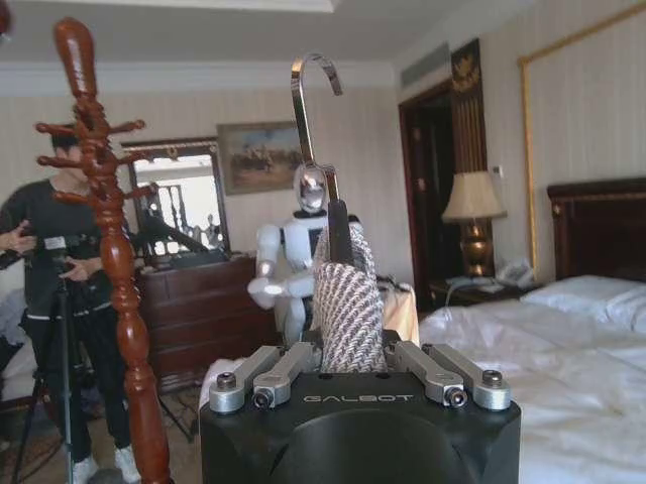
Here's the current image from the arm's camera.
Of pixel (388, 78) and pixel (191, 375), which is a longer way from the camera?
=> Pixel (388, 78)
Of pixel (577, 18) and pixel (394, 32), which is a longer way from the camera?
=> Pixel (394, 32)
Of pixel (180, 193) and pixel (44, 462), which is a longer way from the camera?
=> Pixel (180, 193)
How far does the camera sit from pixel (374, 72)?
=> Roughly 3.85 m
